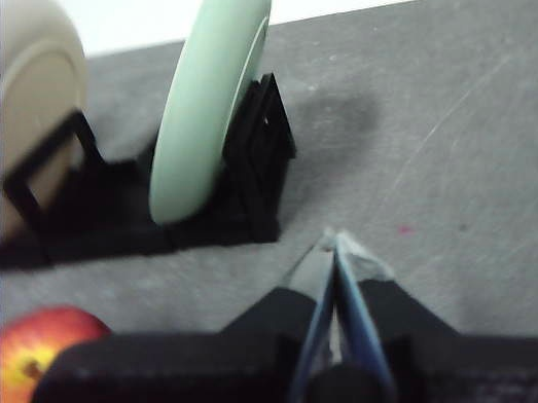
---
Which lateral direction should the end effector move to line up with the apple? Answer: left
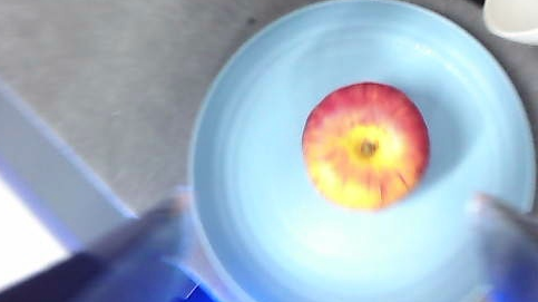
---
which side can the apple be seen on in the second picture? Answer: right
